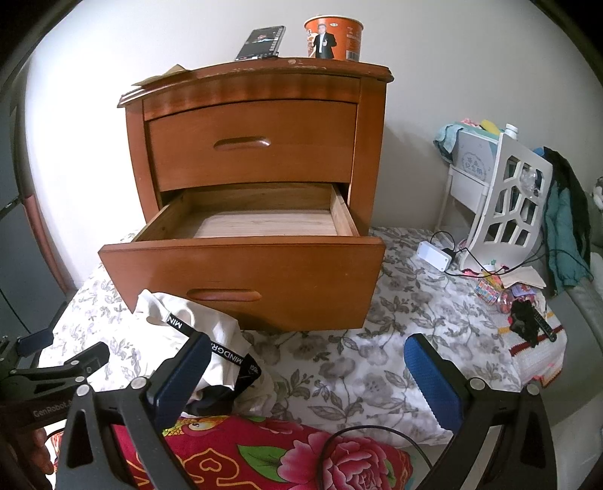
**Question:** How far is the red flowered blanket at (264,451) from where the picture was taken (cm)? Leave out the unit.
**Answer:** 15.7

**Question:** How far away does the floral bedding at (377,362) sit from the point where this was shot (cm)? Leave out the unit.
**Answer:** 39.9

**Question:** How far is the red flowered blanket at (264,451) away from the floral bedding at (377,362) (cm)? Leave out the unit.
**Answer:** 30.0

